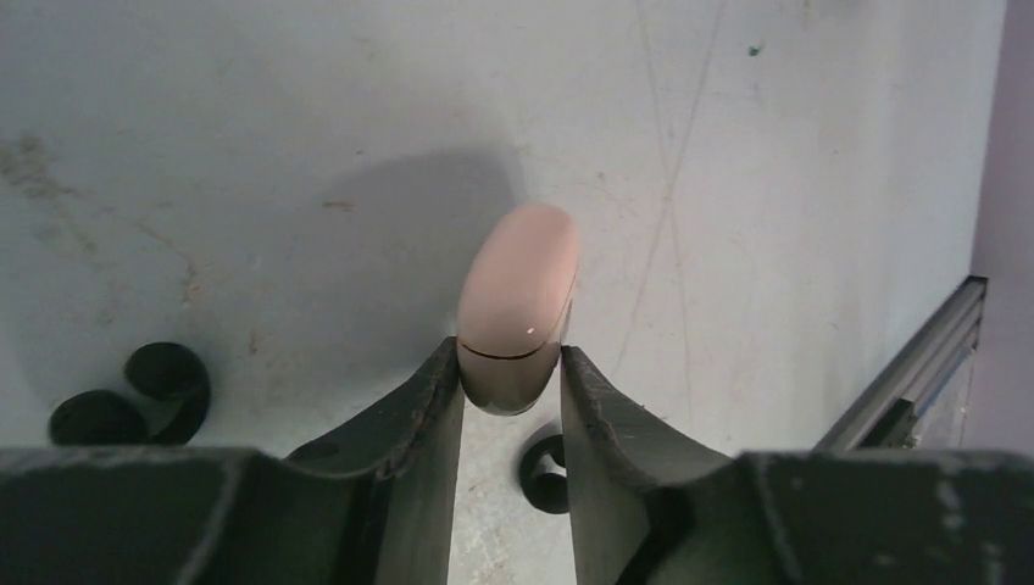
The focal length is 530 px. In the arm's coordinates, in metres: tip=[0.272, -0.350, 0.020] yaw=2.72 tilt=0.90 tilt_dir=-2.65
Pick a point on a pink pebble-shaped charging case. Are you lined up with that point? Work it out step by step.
Pink pebble-shaped charging case: pixel (518, 287)
Going straight down, the gripper lands at: (484, 344)
Error right in the image ≈ -0.015 m (measured in the arm's xy plane; from this camera angle, the point appears right of the landing spot)
Error up in the image ≈ 0.025 m
Image right, in the arm's axes = (cos(yaw), sin(yaw)) = (cos(2.72), sin(2.72)) = (-0.912, 0.409)
Image up, in the arm's axes = (-sin(yaw), cos(yaw)) = (-0.409, -0.912)
Move = error right × image right + error up × image up = -0.015 × (-0.912, 0.409) + 0.025 × (-0.409, -0.912) = (0.003, -0.029) m
Target = tip + move = (0.272, -0.350) + (0.003, -0.029) = (0.275, -0.379) m
Distance to move = √(0.003² + (-0.029)²) = 0.029 m
Lined up (within 0.02 m)? 0.029 ≥ 0.02, so no
